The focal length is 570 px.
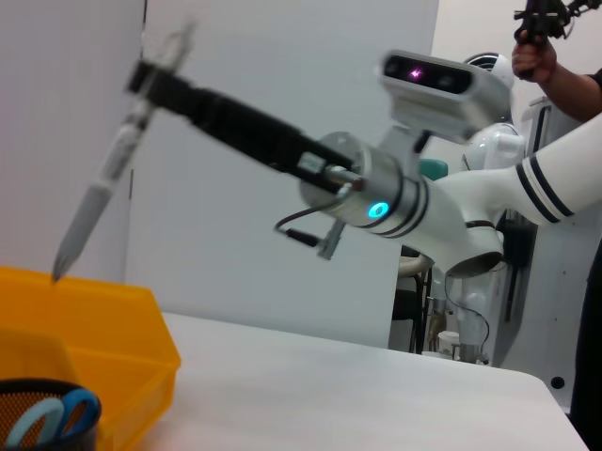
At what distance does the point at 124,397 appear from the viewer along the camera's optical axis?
0.493 metres

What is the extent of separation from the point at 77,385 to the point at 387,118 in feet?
1.830

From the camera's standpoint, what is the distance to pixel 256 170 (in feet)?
2.659

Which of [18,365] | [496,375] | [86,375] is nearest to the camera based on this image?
[18,365]

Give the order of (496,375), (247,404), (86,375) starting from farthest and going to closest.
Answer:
1. (496,375)
2. (247,404)
3. (86,375)

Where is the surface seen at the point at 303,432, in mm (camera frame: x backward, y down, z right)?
(-523, 186, 8)

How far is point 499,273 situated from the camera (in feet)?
6.359

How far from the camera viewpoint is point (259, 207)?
818 mm

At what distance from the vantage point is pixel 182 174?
32.67 inches

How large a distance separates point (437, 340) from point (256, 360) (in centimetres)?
169.8

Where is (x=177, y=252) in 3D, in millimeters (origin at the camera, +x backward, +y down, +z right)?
(-849, 36, -173)

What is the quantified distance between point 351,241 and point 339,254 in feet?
0.081

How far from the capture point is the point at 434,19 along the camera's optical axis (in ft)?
2.471

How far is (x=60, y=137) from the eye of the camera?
2.160 feet

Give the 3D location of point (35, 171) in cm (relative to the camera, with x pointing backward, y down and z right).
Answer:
(-62.3, -6.1, -27.9)

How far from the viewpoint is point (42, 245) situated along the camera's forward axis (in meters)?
0.658

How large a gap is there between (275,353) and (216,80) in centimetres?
38.3

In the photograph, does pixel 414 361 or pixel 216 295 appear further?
pixel 216 295

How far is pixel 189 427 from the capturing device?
510 millimetres

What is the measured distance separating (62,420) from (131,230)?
59.4 cm

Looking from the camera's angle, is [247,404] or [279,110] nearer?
[247,404]

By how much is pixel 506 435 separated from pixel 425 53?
0.475 m

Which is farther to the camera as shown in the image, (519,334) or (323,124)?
(519,334)
